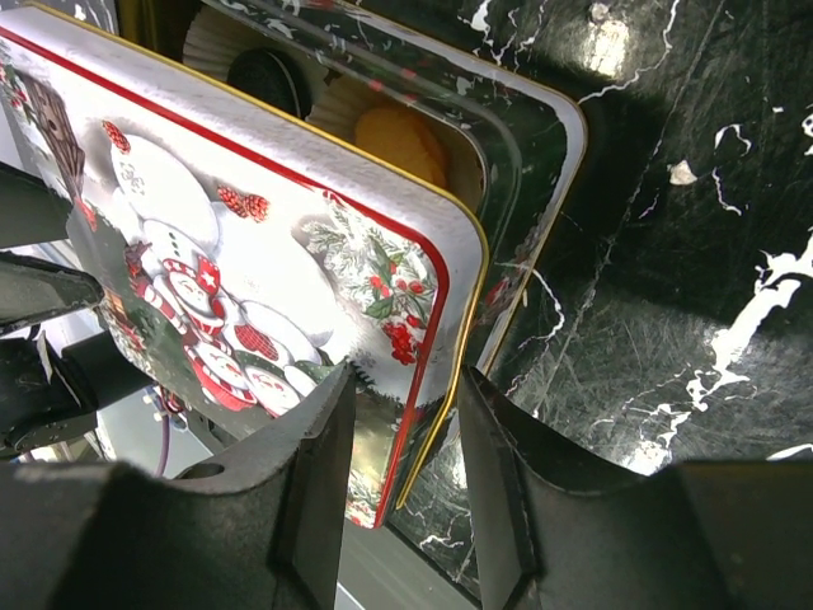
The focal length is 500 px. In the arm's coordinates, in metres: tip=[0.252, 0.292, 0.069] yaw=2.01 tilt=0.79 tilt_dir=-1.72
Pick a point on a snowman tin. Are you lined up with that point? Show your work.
Snowman tin: at (261, 254)
Spot straight below the gripper: (405, 375)
Offset right in the picture ≈ -0.036 m
Offset up in the picture ≈ 0.036 m
Picture right, in the arm's axes = (cos(yaw), sin(yaw)) = (cos(2.01), sin(2.01)) = (-0.425, 0.905)
Picture up, in the arm's axes = (-sin(yaw), cos(yaw)) = (-0.905, -0.425)
Move = offset right * picture right + offset up * picture up = -0.036 * (-0.425, 0.905) + 0.036 * (-0.905, -0.425) = (-0.017, -0.048) m
New position = tip + move = (0.252, 0.292) + (-0.017, -0.048) = (0.235, 0.244) m
Length of the move = sqrt((-0.017)^2 + (-0.048)^2) = 0.051 m
Lined up (within 0.02 m)? 0.051 >= 0.02, so no
